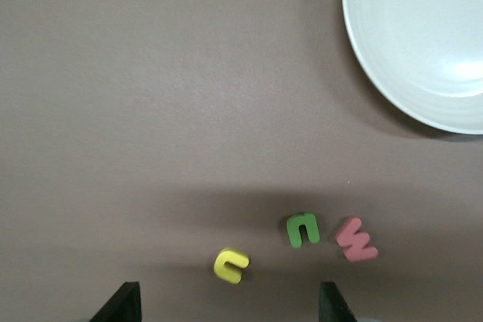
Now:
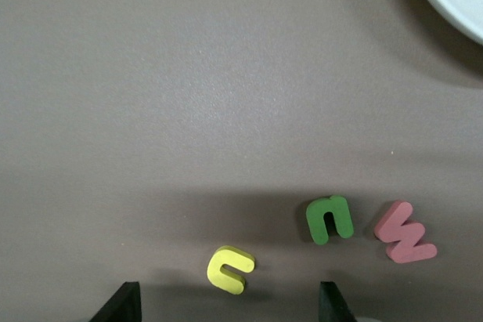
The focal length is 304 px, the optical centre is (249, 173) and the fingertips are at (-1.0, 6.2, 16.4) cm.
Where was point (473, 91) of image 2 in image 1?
[403, 139]
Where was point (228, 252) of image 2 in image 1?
[230, 253]
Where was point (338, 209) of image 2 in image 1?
[309, 223]
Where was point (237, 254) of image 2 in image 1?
[236, 254]
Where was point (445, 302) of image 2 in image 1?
[383, 288]
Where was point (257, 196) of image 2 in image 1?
[251, 211]
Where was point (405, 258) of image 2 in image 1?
[355, 257]
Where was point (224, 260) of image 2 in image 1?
[226, 258]
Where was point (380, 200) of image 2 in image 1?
[338, 216]
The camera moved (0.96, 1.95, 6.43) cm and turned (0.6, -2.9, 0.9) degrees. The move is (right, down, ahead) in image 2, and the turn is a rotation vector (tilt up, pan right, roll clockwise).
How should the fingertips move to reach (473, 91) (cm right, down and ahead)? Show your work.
Same point in image 1: (403, 139)
Lens distortion: small
Corrected for the turn = (403, 139) rotated by (-0.6, 2.9, -0.9) degrees = (422, 139)
Disparity in x = 422 − 473 = -51 px
Pixels from centre = 422 − 249 = 173 px
Depth = (focal length × move right − pixels from centre × move ahead) ÷ disparity = (304 × 0.96 − 173 × 6.43) ÷ (-51) = (291.84 − 1112.39) ÷ (-51) = -820.55 ÷ (-51) = 16.1 cm
Right of the camera = (x − centre x) × depth ÷ focal length = (473 − 249) × 16.1 ÷ 304 = 11.9 cm
Down from the camera = (y − centre y) × depth ÷ focal length = (91 − 173) × 16.1 ÷ 304 = -4.3 cm
From the fingertips = (right, down, depth) − fingertips = (11.9, -4.3, 16.1) − (-1.0, 6.2, 16.4) = (12.9, -10.5, -0.3) cm
Is that point where the fingertips would close? no
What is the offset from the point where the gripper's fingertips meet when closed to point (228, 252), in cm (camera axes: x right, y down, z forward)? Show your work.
Same point in image 1: (230, 253)
Lens distortion: small
Corrected for the turn = (230, 253) rotated by (-0.6, 2.9, -0.9) degrees = (247, 256)
Disparity in x = 247 − 228 = 19 px
Pixels from centre = 247 − 249 = -2 px
Depth = (focal length × move right − pixels from centre × move ahead) ÷ disparity = (304 × 0.96 − (-2) × 6.43) ÷ 19 = (291.84 − (-12.86)) ÷ 19 = 304.7 ÷ 19 = 16.0 cm
Right of the camera = (x − centre x) × depth ÷ focal length = (228 − 249) × 16.0 ÷ 304 = -1.1 cm
Down from the camera = (y − centre y) × depth ÷ focal length = (252 − 173) × 16.0 ÷ 304 = 4.2 cm
From the fingertips = (right, down, depth) − fingertips = (-1.1, 4.2, 16.0) − (-1.0, 6.2, 16.4) = (-0.1, -2.0, -0.4) cm
Is that point where the fingertips would close? no
